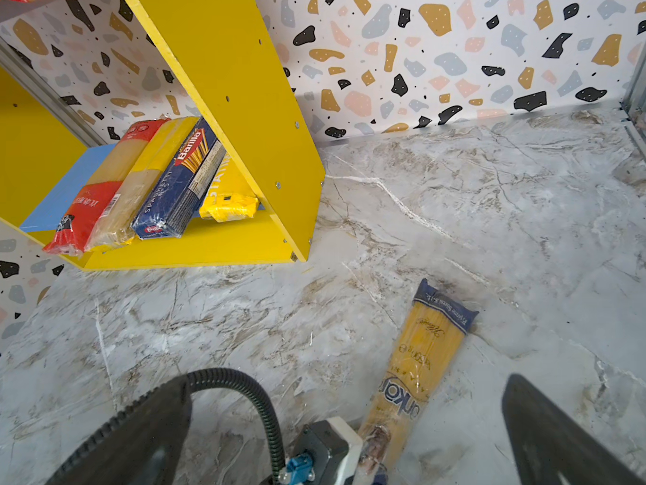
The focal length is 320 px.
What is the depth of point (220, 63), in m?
0.350
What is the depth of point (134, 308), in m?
0.572
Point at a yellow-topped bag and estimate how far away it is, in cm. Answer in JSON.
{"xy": [229, 202], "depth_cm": 40.3}
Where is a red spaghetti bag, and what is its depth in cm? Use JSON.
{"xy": [84, 211], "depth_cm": 46.9}
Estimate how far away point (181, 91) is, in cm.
70.1
